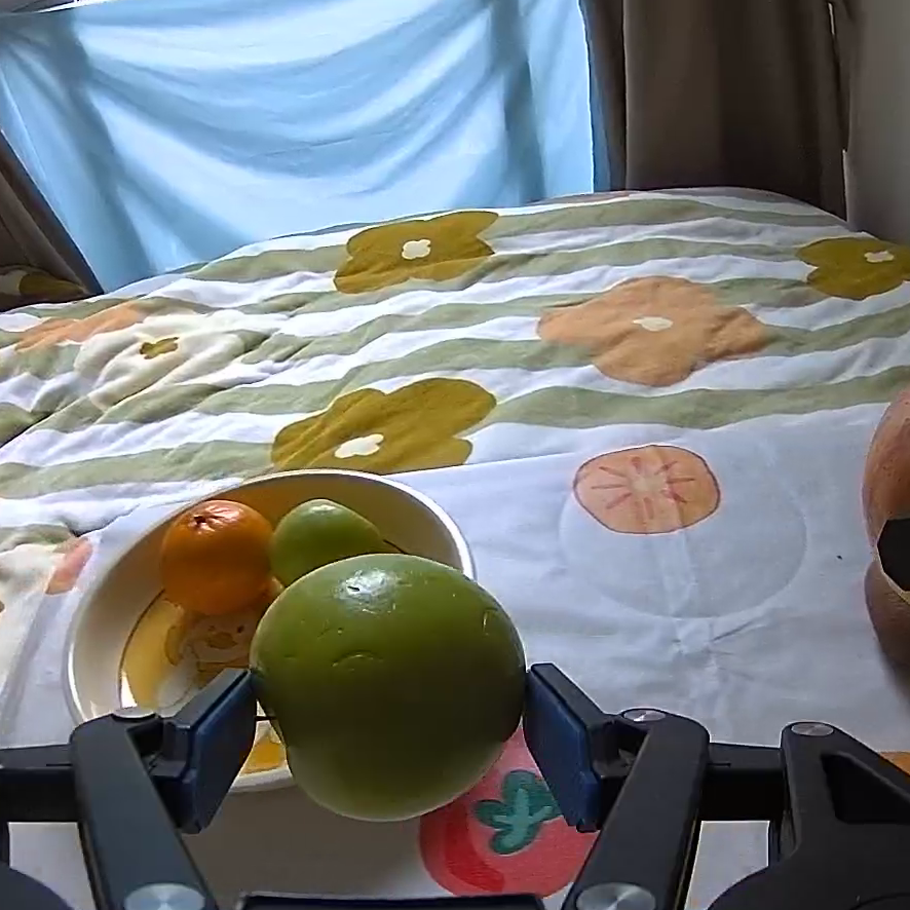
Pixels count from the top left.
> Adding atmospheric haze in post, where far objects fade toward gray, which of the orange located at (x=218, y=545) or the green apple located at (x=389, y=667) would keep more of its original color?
the green apple
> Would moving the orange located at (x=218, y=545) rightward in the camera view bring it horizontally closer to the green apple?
yes
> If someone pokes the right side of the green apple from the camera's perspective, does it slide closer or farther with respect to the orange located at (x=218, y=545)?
closer
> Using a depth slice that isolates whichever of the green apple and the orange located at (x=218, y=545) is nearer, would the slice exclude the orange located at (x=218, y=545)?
yes
